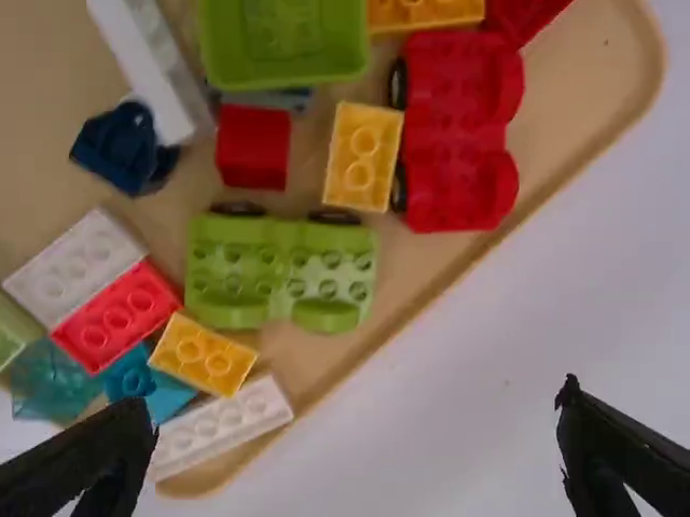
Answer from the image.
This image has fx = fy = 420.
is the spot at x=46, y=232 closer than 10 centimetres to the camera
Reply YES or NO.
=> NO
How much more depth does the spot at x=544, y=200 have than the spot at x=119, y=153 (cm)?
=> 6.0 centimetres
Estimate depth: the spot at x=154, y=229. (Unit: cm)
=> 22.1 centimetres
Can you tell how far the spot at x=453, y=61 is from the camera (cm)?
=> 19.4 centimetres
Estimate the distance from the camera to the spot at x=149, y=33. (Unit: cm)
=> 17.5 centimetres
